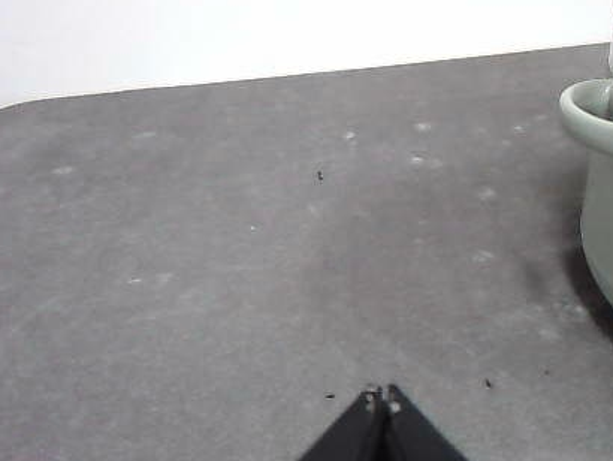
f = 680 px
**Is it more than 0.42 m from the camera to pixel <332, 404>?**
No

**Estimate depth: pixel <323, 412>. Report lengths in m.**
0.297

**Which sits closer to the camera, pixel <265, 460> or pixel <121, 84>, in this frame?**
pixel <265, 460>

**Please tell me the depth of pixel <88, 108> as seen from the camera. Report lengths in m.**
0.745

**how far away is pixel <365, 21> from the camera in this shot
Report lengths in m.**
0.754

**From where this photo was taken, how far away is pixel <229, 9>? Report lengths in m.**
0.748

**From pixel <323, 412>, how far is pixel <265, 460>? Report lengths in m.**
0.034

